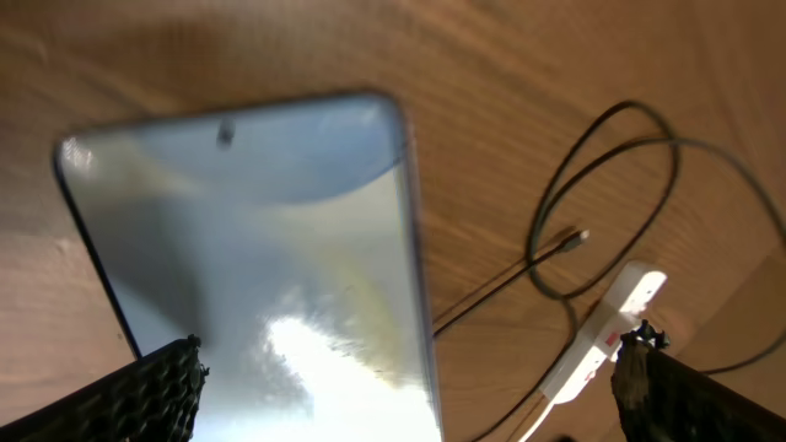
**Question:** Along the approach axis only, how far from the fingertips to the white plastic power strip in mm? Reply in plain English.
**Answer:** Depth-wise, along the approach, the white plastic power strip lies in front of the fingers by 281 millimetres.

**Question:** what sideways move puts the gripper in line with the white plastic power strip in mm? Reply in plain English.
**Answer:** The horizontal offset in the image from the tool tip to the white plastic power strip is 245 millimetres right.

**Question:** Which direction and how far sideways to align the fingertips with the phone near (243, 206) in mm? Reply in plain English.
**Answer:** Laterally, the phone lies away from the gripper tips by 78 millimetres left.

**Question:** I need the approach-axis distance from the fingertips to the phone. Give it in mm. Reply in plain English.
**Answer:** Ignoring sideways offset, the phone is ahead of the fingertips along the gripper's pointing direction by 119 millimetres.

